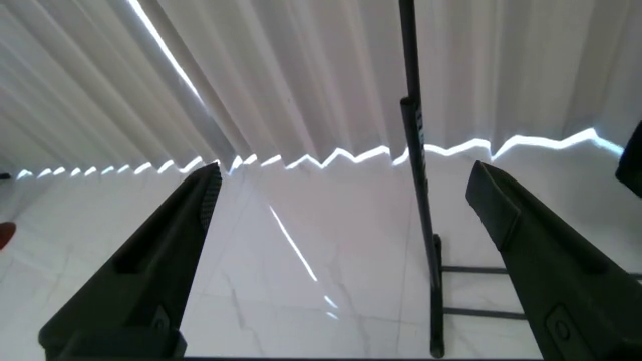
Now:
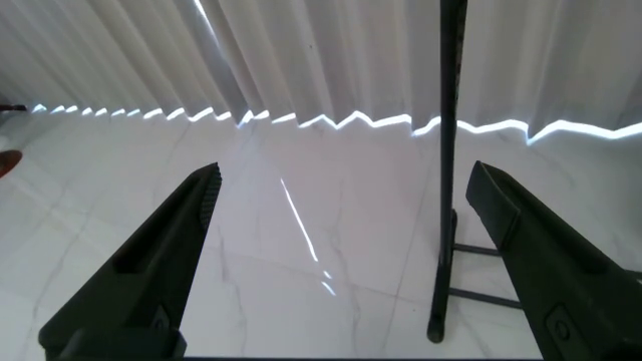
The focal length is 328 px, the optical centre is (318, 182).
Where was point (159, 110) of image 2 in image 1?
[149, 165]
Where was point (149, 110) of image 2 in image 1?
[139, 165]
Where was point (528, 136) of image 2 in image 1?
[491, 154]
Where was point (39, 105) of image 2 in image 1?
[24, 171]
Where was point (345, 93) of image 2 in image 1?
[325, 134]
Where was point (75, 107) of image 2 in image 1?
[63, 169]
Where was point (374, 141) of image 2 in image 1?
[358, 175]
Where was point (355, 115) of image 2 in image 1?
[337, 153]
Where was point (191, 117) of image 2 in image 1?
[181, 169]
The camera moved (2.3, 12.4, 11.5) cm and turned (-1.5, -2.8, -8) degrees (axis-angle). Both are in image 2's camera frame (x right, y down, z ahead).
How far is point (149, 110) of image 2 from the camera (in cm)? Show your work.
Match in image 1: (139, 165)
Lens distortion: small
Without the rotation = (139, 165) rotated by (1.5, 2.8, 8) degrees = (163, 134)
Disparity in y = 134 - 110 = 24 px
Pixels from centre = 134 - 182 = -48 px
Depth = (focal length * move down - pixels from centre * move ahead) / disparity = (328 * 12.4 - (-48) * 11.5) / 24 = (4067.2 - (-552)) / 24 = 4619.2 / 24 = 192.5 cm
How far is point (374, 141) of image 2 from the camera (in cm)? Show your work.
Match in image 1: (358, 175)
Lens distortion: small
Without the rotation = (358, 175) rotated by (1.5, 2.8, 8) degrees = (376, 173)
Disparity in y = 173 - 141 = 32 px
Pixels from centre = 173 - 182 = -9 px
Depth = (focal length * move down - pixels from centre * move ahead) / disparity = (328 * 12.4 - (-9) * 11.5) / 32 = (4067.2 - (-103.5)) / 32 = 4170.7 / 32 = 130.3 cm
